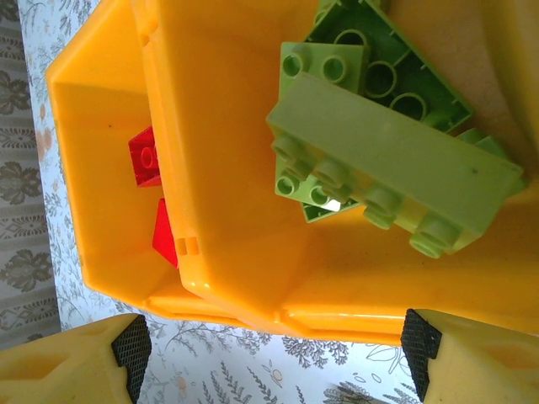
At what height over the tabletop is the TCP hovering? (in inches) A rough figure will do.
about 3 inches
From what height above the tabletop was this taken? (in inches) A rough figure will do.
about 6 inches
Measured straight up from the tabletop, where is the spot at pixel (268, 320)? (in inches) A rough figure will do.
about 2 inches
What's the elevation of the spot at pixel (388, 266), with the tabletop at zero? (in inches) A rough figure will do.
about 0 inches
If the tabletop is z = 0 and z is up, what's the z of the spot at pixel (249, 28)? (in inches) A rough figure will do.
about 1 inch
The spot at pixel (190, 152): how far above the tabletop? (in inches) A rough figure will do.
about 3 inches
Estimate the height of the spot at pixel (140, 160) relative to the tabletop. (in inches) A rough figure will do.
about 2 inches
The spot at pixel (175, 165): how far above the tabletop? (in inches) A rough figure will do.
about 3 inches
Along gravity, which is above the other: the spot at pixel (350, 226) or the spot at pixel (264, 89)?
the spot at pixel (264, 89)
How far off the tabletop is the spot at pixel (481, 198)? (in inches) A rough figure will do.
about 3 inches
